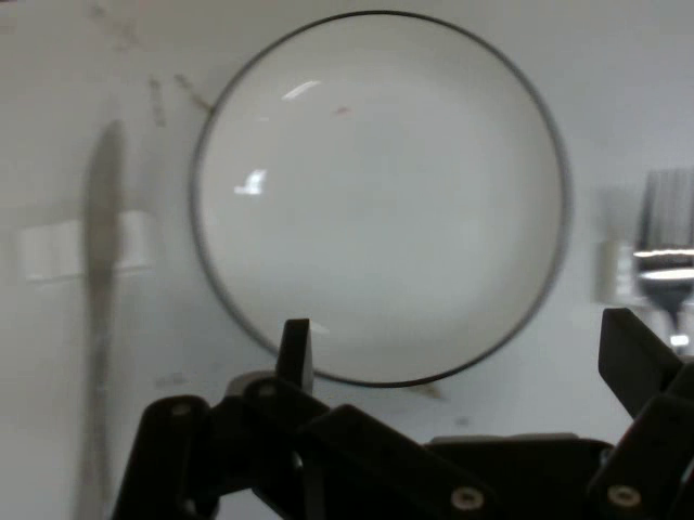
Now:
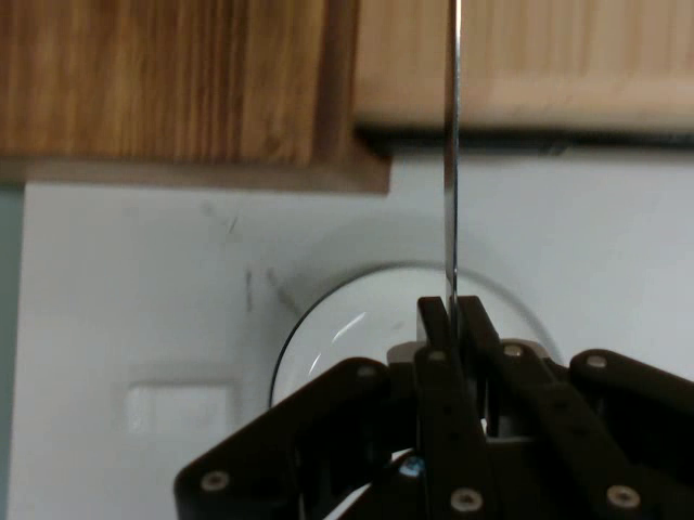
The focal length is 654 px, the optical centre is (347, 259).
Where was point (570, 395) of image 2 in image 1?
on the gripper
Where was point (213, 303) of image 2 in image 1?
[113, 123]
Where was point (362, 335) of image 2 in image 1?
[298, 130]
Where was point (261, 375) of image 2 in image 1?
[180, 201]
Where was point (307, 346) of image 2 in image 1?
[230, 145]
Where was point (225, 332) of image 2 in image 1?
[130, 155]
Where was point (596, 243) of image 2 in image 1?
out of view
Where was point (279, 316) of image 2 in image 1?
[195, 128]
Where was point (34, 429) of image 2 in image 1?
out of view
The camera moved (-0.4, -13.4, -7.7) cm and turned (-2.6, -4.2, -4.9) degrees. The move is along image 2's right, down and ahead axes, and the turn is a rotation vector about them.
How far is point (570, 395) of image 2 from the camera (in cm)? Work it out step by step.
Match in image 1: it moves with the camera, so can't triangulate
Estimated depth ~ 12.0 cm
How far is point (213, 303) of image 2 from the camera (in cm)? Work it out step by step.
Match in image 1: (113, 123)
Lens distortion: small
With the camera's turn undone = (113, 123) rotated by (2.6, 4.2, 4.9) degrees = (177, 78)
Disparity in y = 78 - 303 = -225 px
Pixels from centre = 78 - 259 = -181 px
Depth = (focal length * move down - pixels from centre * move ahead) / disparity = (654 * (-13.4) - (-181) * (-7.7)) / (-225) = (-8763.6 - 1393.7) / (-225) = -10157.3 / (-225) = 45.1 cm
